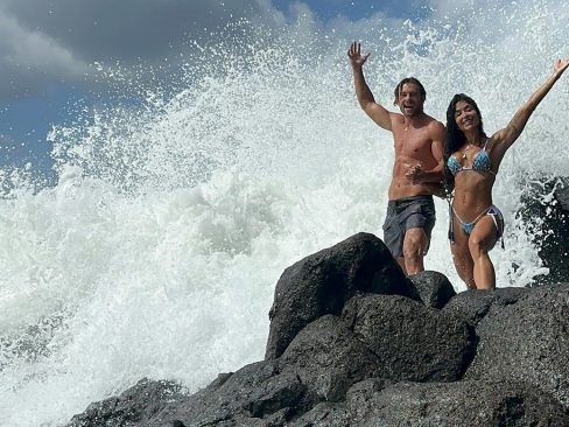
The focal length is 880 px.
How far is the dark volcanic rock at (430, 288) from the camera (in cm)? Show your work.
Endpoints: (424, 271), (441, 309)
True span ≈ 28.0 cm
Apparent span = √((441 - 424)² + (309 - 271)²) = 42 px
Distance from the camera = focal length × true span / apparent span = 880 × 28.0 / 42 = 586.7 cm
